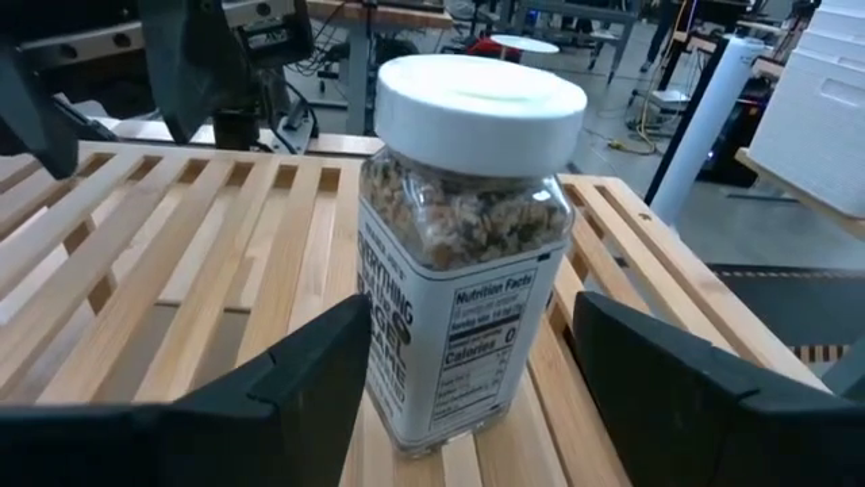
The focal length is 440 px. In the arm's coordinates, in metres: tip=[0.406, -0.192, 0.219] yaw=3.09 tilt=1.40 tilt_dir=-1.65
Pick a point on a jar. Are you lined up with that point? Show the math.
Jar: at (466, 217)
Spot straight below the gripper: (472, 318)
Gap right in the image: about -0.006 m
Gap up in the image: about 0.002 m
Image right, in the arm's axes = (cos(yaw), sin(yaw)) = (cos(3.09), sin(3.09)) = (-0.999, 0.052)
Image up, in the arm's axes = (-sin(yaw), cos(yaw)) = (-0.052, -0.999)
Move = gap right * image right + gap up * image up = -0.006 * (-0.999, 0.052) + 0.002 * (-0.052, -0.999) = (0.006, -0.002) m
Goal = tip + move = (0.406, -0.192) + (0.006, -0.002) = (0.412, -0.194) m
Length of the move = sqrt(0.006^2 + (-0.002)^2) = 0.006 m
Lined up (within 0.02 m)? 0.006 < 0.02, so yes
